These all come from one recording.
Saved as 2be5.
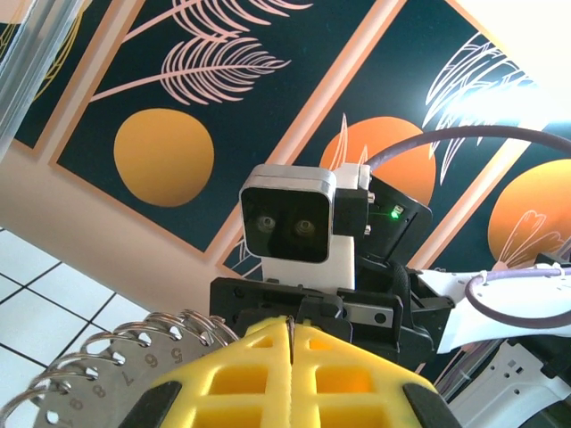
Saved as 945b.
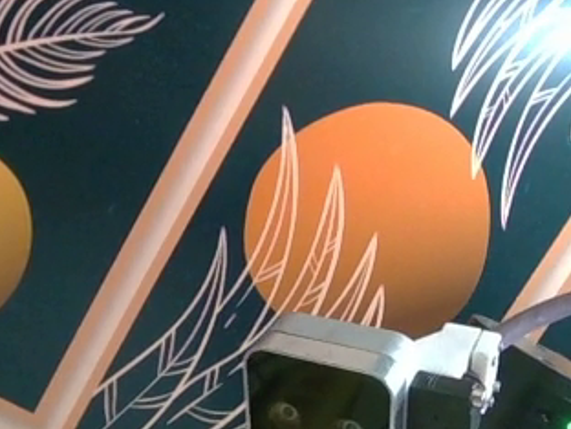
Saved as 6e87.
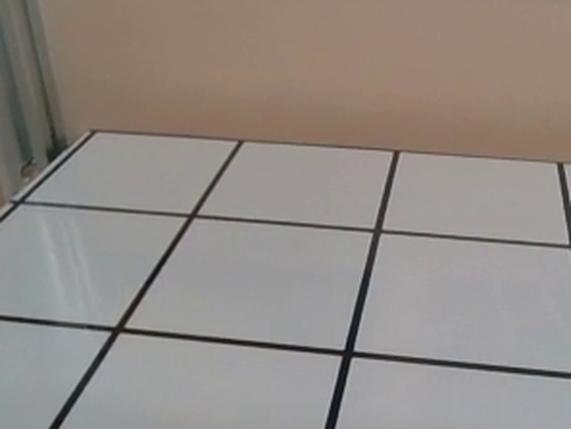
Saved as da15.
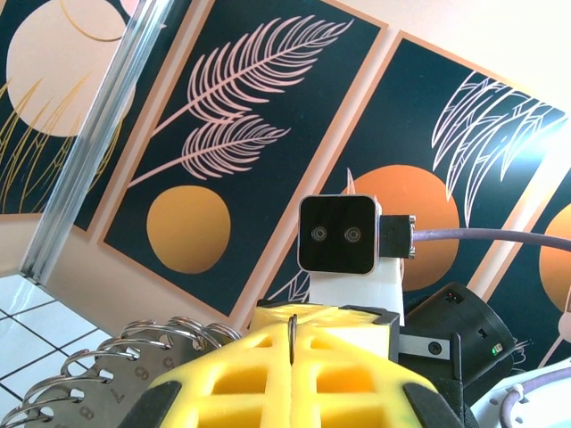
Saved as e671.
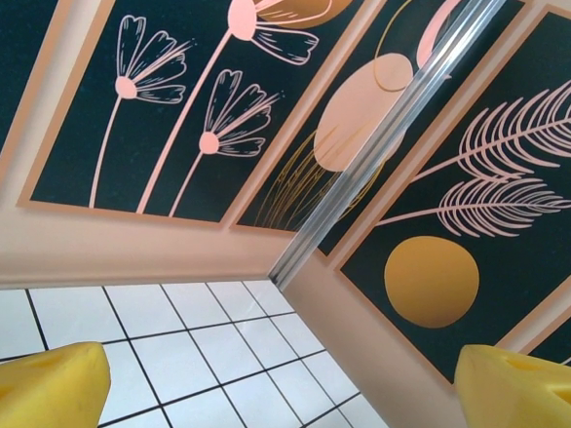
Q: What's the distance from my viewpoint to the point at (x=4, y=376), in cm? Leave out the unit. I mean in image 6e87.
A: 30.6
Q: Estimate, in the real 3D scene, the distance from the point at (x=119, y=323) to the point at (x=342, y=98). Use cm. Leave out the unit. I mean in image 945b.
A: 28.6
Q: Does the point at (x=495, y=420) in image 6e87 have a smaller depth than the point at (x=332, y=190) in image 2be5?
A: No
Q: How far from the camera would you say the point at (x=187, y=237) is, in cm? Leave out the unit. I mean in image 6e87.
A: 39.6
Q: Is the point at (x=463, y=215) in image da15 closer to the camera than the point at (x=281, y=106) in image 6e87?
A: No
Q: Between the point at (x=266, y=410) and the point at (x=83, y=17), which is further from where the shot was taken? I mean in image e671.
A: point at (x=266, y=410)
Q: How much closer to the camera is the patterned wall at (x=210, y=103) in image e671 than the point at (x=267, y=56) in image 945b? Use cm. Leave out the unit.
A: 12.8
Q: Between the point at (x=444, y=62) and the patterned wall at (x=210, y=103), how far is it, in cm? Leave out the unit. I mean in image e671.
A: 49.8
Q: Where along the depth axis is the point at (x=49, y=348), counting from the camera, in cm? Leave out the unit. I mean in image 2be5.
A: 43.4
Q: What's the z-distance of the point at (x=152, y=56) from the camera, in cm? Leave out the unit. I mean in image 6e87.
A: 51.0
